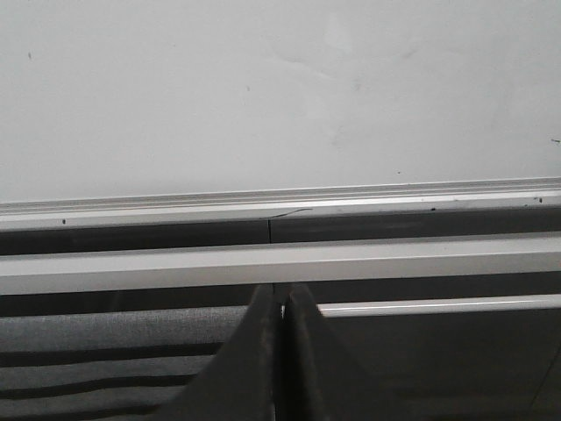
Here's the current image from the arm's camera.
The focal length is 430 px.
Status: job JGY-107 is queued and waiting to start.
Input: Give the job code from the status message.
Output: JGY-107
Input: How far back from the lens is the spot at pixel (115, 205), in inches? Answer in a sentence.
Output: The scene depth at the spot at pixel (115, 205) is 10.2 inches.
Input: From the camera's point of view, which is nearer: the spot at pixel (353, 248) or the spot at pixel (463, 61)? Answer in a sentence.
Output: Comparing the spot at pixel (353, 248) with the spot at pixel (463, 61), the nearer to the camera is the spot at pixel (463, 61).
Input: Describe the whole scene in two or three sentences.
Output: A white, lightly marked surface fills the upper part of the view and ends in a pale metal edge. Below it, silver-grey rails run across the picture with dark gaps between them, and grey and black bands show at the lower left. A dark, out-of-focus shape points up from the bottom center, and no loose objects are plainly visible on the white surface.
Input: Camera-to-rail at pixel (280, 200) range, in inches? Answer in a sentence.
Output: The photo places the rail at pixel (280, 200) at a depth of 9.5 inches.
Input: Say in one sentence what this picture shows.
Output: A plain white surface with small dark marks sits above horizontal metal rails, with dark gaps and a blurry dark shape at the bottom center.
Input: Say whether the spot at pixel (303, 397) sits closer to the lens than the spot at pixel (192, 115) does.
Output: yep
